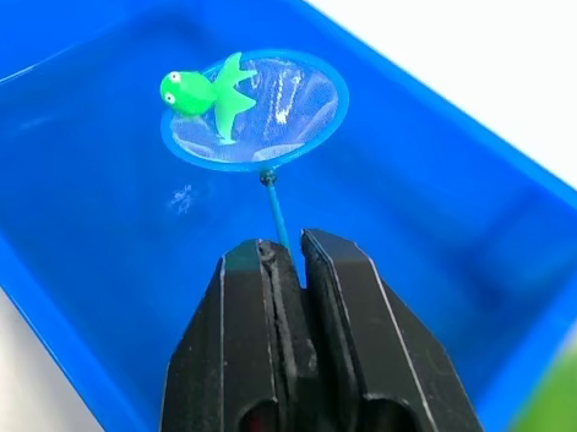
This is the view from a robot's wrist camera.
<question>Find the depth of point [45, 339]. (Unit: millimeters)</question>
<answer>Approx. 140 mm.</answer>
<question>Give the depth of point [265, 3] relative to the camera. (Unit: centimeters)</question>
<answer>Approx. 25.6 cm.</answer>
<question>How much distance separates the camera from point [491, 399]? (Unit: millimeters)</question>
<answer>Approx. 149 mm.</answer>
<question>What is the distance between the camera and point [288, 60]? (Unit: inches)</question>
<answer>Approx. 7.8 in.</answer>
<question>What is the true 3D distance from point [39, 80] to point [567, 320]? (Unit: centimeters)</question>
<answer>Approx. 27.9 cm.</answer>
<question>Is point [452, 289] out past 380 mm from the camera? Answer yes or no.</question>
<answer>No.</answer>
